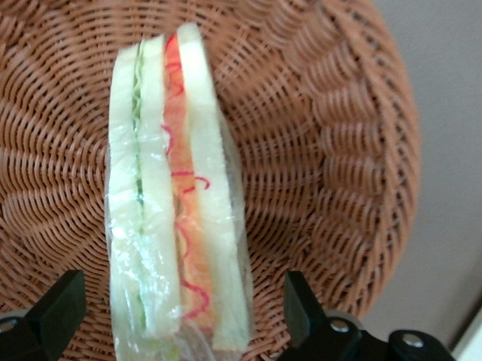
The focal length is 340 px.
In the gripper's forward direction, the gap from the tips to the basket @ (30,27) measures 58 millimeters.
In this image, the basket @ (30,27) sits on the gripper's left.
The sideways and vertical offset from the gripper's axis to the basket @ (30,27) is 95 millimeters to the left and 127 millimeters up.
